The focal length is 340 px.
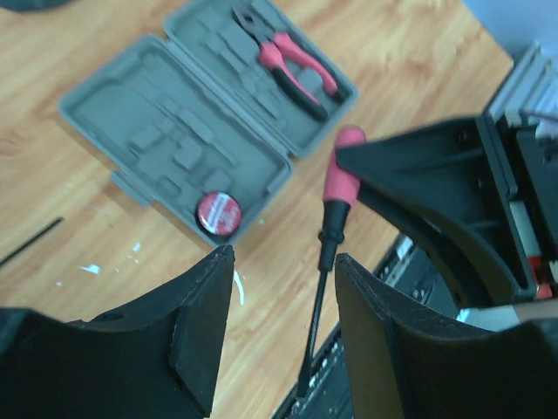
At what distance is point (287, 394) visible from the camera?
34.7cm

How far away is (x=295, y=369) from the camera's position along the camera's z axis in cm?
35.4

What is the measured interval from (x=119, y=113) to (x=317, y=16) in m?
0.27

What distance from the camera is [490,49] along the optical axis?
529 millimetres

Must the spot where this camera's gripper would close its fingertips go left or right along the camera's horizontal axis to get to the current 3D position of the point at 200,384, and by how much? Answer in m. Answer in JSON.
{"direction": "left", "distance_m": 0.023}

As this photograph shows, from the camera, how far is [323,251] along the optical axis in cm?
20.1

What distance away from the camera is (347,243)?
39.6 cm

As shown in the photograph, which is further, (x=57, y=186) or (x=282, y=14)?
(x=282, y=14)

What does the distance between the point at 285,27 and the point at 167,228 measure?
0.26 m

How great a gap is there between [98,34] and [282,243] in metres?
0.28

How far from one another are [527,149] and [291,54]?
0.28 m

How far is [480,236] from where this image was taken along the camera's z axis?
16.6cm

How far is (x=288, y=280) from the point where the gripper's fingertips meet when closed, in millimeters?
223

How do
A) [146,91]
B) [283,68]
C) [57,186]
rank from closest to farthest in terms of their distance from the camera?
[57,186] < [146,91] < [283,68]

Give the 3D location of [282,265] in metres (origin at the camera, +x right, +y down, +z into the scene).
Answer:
(-0.002, 0.057, 0.366)

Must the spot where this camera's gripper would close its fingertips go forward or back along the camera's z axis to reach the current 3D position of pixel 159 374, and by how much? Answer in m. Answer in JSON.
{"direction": "back", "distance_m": 0.085}

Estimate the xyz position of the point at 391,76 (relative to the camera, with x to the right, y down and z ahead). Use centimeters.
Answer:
(14.5, -18.3, 45.6)

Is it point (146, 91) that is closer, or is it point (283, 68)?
point (146, 91)

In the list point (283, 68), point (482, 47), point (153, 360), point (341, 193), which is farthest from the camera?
point (482, 47)

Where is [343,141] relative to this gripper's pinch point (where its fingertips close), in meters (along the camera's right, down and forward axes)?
(0.038, -0.063, 0.064)

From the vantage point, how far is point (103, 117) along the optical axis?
0.33 m

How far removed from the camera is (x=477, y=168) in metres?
0.18

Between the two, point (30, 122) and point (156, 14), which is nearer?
point (30, 122)

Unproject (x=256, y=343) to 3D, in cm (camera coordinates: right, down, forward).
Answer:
(-2.8, 13.3, 34.5)

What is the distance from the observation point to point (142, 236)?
0.33 metres

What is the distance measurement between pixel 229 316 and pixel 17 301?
0.600ft

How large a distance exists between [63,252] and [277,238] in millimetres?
202
